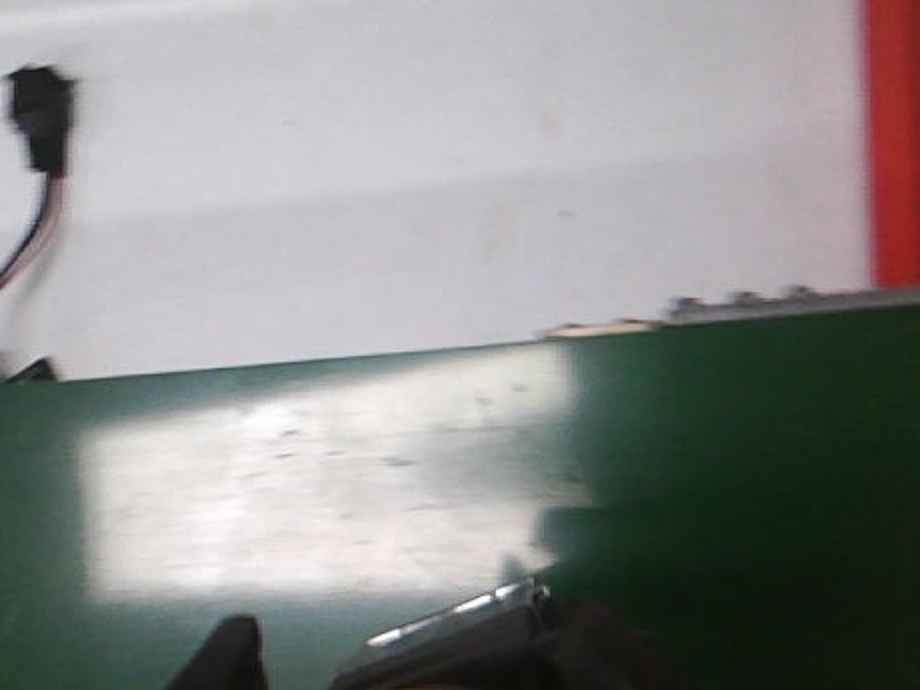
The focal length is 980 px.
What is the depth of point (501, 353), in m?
0.260
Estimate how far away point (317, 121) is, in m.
0.355
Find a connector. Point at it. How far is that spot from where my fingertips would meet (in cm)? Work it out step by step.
Where the fingertips would meet: at (422, 687), depth ≈ 11.7 cm
Connector: at (39, 91), depth ≈ 36.5 cm
Ahead = object depth - fingertip depth = 36.5 - 11.7 = 24.8 cm
Right of the fingertips ≈ -14.0 cm
Down from the fingertips ≈ -15.4 cm
Distance = sqrt(ahead^2 + right^2 + down^2) = sqrt(24.8^2 + (-14.0)^2 + (-15.4)^2) = 32.4 cm
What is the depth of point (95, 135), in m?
0.371
